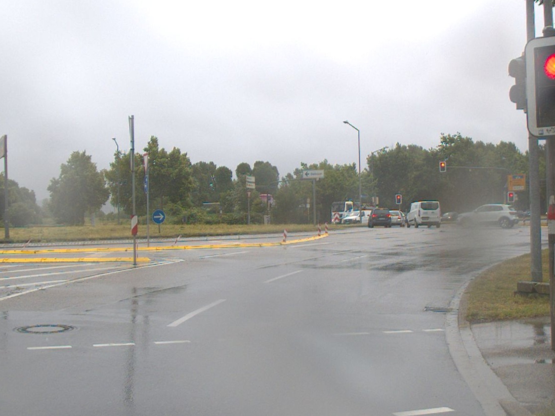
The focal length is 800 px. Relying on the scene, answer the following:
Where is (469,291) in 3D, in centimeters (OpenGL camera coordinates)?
(319, -133, -1332)

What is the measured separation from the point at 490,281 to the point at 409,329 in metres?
5.07

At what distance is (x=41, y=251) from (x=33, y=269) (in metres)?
7.15

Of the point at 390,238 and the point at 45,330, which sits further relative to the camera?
the point at 390,238

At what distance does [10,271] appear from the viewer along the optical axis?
18.4m

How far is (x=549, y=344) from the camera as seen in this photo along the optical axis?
8.79m

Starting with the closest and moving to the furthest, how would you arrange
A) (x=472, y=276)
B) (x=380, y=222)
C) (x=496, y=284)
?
(x=496, y=284) < (x=472, y=276) < (x=380, y=222)

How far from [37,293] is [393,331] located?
717 cm

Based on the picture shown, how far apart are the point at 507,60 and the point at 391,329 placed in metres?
3.51

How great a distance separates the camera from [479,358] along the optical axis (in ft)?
27.0

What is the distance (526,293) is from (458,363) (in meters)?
4.93

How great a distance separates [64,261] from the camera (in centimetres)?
2162

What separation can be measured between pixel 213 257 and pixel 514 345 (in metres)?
15.1

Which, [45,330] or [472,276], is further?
[472,276]

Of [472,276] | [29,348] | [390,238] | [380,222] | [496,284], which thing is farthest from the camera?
[380,222]

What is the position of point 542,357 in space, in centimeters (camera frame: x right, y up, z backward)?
(271, -146, -817)

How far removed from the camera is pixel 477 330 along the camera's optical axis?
1002 centimetres

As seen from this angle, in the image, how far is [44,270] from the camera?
61.1 ft

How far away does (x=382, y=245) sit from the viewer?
2860cm

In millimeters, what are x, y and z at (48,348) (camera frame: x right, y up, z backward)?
(-2479, -1440, -8590)

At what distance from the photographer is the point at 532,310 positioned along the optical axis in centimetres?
1106

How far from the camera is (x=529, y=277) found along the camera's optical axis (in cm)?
1547

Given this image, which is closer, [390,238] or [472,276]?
[472,276]
